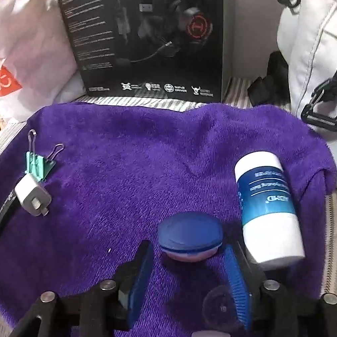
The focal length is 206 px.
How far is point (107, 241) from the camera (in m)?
0.142
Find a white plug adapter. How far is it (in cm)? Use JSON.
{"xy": [33, 195], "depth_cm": 14.4}
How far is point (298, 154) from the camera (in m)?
0.139
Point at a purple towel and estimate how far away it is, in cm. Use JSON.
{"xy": [151, 166], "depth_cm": 17.6}
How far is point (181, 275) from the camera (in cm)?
12.7
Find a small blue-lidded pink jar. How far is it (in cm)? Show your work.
Pixel: (190, 239)
Edge pixels: (157, 237), (223, 237)
Size in pixels = 223 - 157 = 66 px
Physical size ≈ 3.6 cm
Distance = focal length * physical size / size in pixels = 206 * 3.6 / 66 = 11.2 cm
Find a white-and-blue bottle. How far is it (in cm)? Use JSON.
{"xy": [265, 210], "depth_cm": 11.1}
